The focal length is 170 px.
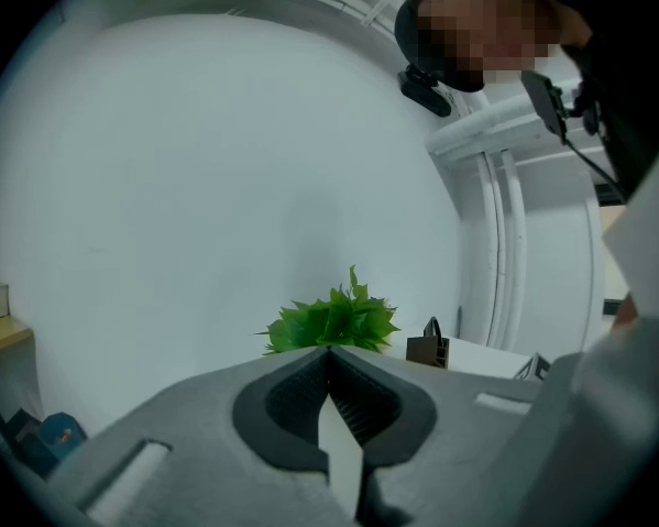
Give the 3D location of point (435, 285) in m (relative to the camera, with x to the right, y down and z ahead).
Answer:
(0.683, 0.139, 0.963)

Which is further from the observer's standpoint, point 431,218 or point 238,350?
point 431,218

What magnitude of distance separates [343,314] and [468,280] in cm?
144.9

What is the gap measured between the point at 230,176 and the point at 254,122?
0.24 m

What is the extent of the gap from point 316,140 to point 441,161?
111.5 cm

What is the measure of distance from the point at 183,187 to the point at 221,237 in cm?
20.0

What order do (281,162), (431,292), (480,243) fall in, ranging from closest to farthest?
(281,162) < (431,292) < (480,243)

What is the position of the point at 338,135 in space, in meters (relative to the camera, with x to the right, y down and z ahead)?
(0.038, -0.556, 0.623)

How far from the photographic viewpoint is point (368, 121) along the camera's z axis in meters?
0.71

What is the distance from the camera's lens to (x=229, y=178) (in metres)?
0.44

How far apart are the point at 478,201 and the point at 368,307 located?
1.54 m

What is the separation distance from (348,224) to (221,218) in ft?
1.45

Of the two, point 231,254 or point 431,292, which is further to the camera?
point 431,292

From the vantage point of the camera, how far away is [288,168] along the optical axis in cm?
52.9

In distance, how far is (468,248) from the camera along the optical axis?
1.16 meters

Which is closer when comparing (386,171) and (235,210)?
(235,210)

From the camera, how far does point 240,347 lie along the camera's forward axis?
1.501 ft

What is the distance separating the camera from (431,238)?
937 millimetres

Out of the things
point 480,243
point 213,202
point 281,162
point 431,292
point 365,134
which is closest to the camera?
point 213,202

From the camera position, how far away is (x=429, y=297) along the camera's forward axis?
93.0cm

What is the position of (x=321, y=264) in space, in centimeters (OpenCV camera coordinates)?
(-2.7, 0.4, 58.5)

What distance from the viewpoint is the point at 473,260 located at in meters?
1.12

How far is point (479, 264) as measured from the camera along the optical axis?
3.557ft
